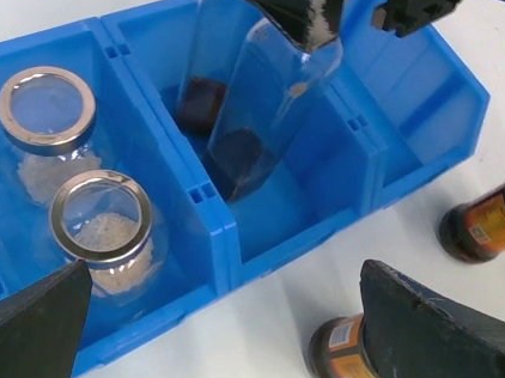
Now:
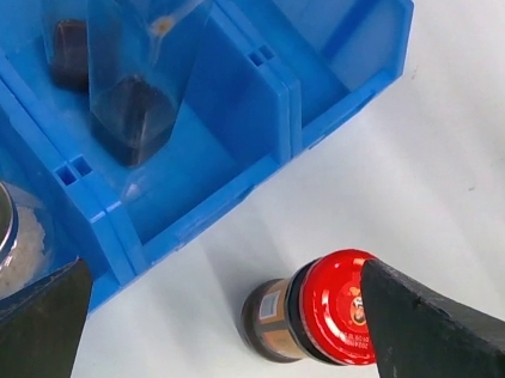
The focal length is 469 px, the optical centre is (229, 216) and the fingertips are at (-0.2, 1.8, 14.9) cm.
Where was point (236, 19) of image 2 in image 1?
[340, 92]
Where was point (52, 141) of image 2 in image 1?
[188, 167]
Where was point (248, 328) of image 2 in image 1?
[315, 356]
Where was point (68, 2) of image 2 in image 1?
[209, 64]
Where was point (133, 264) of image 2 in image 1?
[231, 280]
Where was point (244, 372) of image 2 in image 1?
out of view
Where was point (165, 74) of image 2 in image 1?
[281, 129]
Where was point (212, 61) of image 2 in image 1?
[313, 123]
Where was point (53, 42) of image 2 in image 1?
[185, 93]
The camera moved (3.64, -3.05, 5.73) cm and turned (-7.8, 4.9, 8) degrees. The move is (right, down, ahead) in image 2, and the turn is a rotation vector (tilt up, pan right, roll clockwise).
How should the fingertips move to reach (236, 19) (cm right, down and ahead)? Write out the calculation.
In image 1: (340, 92)
Lens distortion: small
With the camera's turn undone = (340, 92) rotated by (7.8, -4.9, -8) degrees = (279, 11)
Disparity in x = 279 - 236 = 43 px
Pixels from centre = 279 - 229 = 50 px
Depth = (focal length * move right - pixels from centre * move ahead) / disparity = (469 * 3.64 - 50 * 5.73) / 43 = (1707.16 - 286.5) / 43 = 1420.66 / 43 = 33.0 cm
Right of the camera = (x - centre x) * depth / focal length = (236 - 229) * 33.0 / 469 = 0.5 cm
Down from the camera = (y - centre y) * depth / focal length = (19 - 216) * 33.0 / 469 = -13.9 cm
Offset = (right, down, depth) - fingertips = (0.5, -13.9, 33.0) - (-0.2, 1.8, 14.9) = (0.7, -15.7, 18.1) cm
Is that point where the fingertips would close? no
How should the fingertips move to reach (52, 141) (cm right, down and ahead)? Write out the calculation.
In image 1: (188, 167)
Lens distortion: small
With the camera's turn undone = (188, 167) rotated by (7.8, -4.9, -8) degrees = (135, 110)
Disparity in x = 135 - 52 = 83 px
Pixels from centre = 135 - 229 = -94 px
Depth = (focal length * move right - pixels from centre * move ahead) / disparity = (469 * 3.64 - (-94) * 5.73) / 83 = (1707.16 - (-538.62)) / 83 = 2245.78 / 83 = 27.1 cm
Right of the camera = (x - centre x) * depth / focal length = (52 - 229) * 27.1 / 469 = -10.2 cm
Down from the camera = (y - centre y) * depth / focal length = (141 - 216) * 27.1 / 469 = -4.3 cm
Offset = (right, down, depth) - fingertips = (-10.2, -4.3, 27.1) - (-0.2, 1.8, 14.9) = (-10.0, -6.1, 12.2) cm
Is that point where the fingertips would close? no
